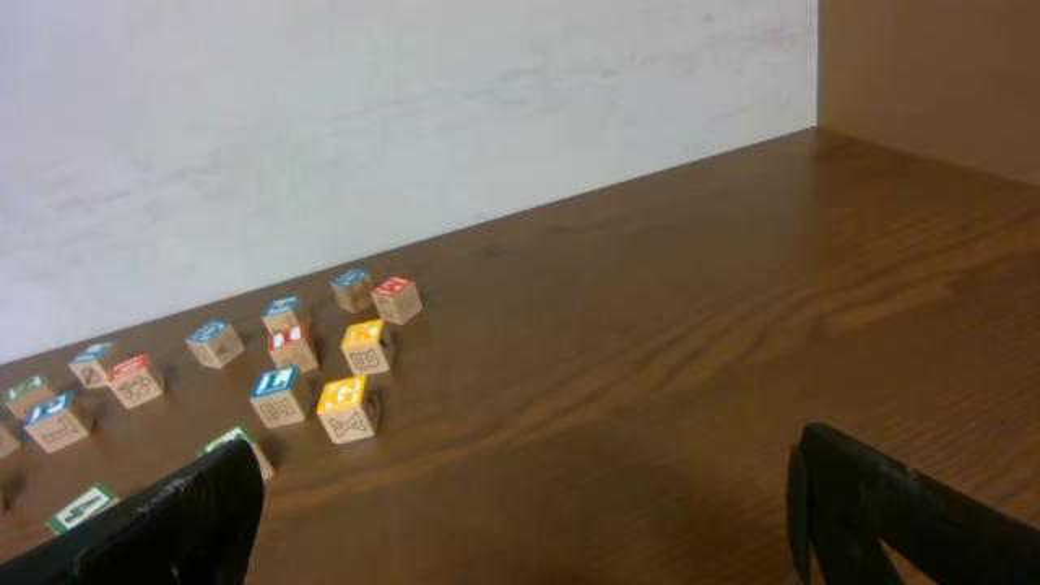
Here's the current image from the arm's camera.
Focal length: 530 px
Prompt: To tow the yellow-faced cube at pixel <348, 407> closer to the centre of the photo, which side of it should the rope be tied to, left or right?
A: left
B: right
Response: B

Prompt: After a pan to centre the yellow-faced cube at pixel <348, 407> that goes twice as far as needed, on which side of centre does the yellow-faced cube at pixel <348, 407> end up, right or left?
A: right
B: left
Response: A

